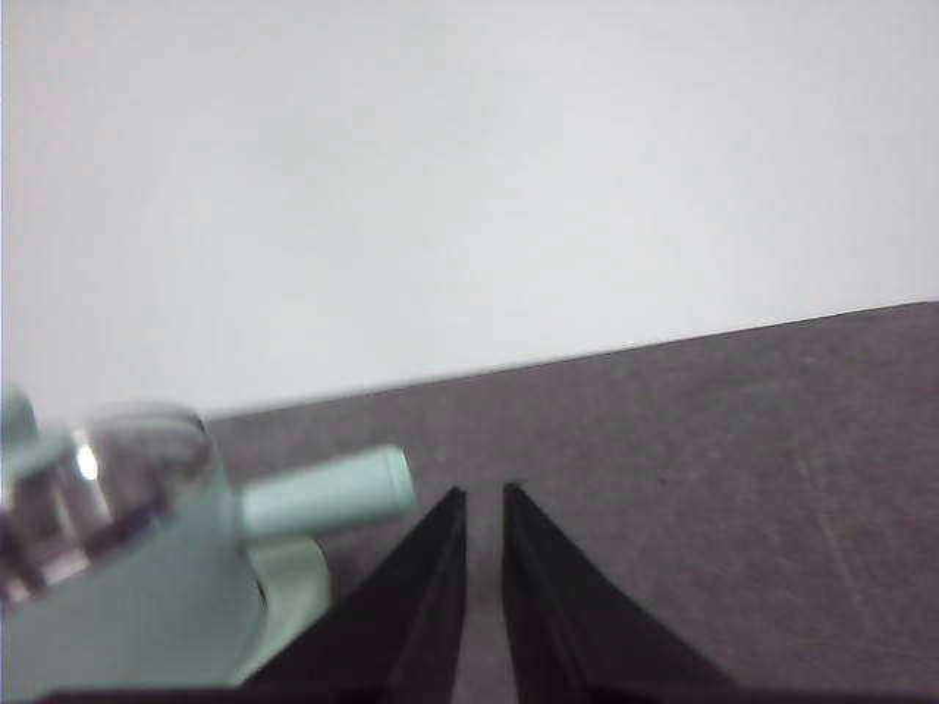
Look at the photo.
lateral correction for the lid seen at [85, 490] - Left.
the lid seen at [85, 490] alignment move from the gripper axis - Left by 174 millimeters; down by 91 millimeters.
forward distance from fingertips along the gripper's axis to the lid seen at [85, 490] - 146 millimeters.
